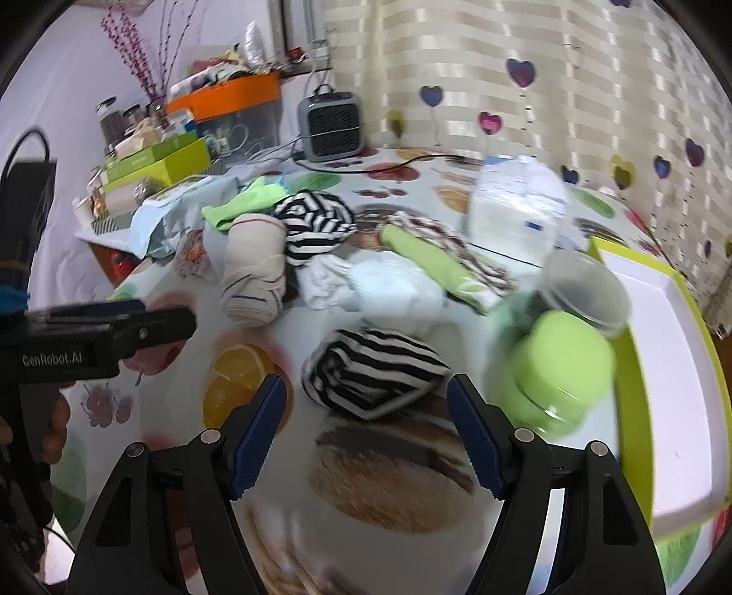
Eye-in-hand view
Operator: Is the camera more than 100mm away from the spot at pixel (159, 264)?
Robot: Yes.
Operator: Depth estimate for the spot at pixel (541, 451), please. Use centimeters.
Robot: About 6.2cm from the camera.
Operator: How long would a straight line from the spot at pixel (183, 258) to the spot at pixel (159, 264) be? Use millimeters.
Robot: I get 85mm.
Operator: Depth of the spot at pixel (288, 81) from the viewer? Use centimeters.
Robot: Roughly 52.3cm.
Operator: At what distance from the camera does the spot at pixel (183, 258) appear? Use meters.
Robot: Its depth is about 0.241m.
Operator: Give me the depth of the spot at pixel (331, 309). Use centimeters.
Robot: Around 21.0cm.
